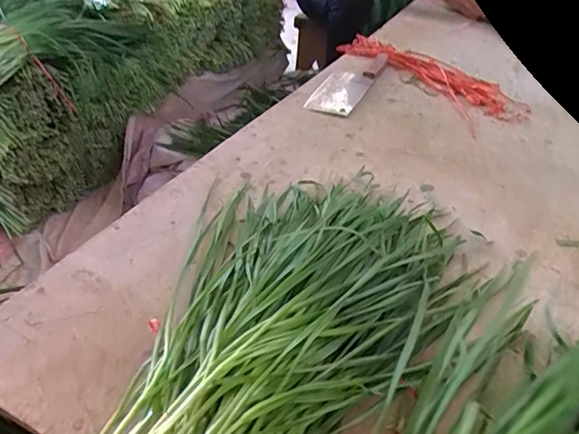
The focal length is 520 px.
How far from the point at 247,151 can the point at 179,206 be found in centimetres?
16.2

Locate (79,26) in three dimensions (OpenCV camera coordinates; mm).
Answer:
(-433, -392, 1064)

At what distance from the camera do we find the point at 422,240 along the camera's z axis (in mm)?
613

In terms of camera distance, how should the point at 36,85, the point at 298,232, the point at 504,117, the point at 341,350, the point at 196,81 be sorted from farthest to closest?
the point at 196,81, the point at 36,85, the point at 504,117, the point at 298,232, the point at 341,350

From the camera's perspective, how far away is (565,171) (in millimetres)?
783

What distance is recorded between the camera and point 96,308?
0.534 metres

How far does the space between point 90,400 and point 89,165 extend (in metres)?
0.946

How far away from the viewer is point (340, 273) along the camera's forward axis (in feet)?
1.667

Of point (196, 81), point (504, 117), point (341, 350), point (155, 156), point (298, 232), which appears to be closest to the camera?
point (341, 350)

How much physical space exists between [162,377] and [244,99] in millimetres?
1326

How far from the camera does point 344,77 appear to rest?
0.998 metres

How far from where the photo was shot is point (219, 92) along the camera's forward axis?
1571 millimetres

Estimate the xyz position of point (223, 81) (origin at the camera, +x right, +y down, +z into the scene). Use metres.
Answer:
(-0.199, -0.405, 1.549)

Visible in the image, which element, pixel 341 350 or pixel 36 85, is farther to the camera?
pixel 36 85

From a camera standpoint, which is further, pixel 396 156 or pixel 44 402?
pixel 396 156

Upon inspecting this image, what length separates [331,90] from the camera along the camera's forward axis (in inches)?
37.39

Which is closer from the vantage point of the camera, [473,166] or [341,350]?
[341,350]

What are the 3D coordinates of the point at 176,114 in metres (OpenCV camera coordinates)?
(-0.327, -0.298, 1.501)

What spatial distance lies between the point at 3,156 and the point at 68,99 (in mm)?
185

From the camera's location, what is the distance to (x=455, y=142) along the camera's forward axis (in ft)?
2.736

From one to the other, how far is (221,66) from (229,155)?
841 millimetres

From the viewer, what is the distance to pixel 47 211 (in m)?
1.257

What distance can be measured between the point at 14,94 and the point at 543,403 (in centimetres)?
107.0
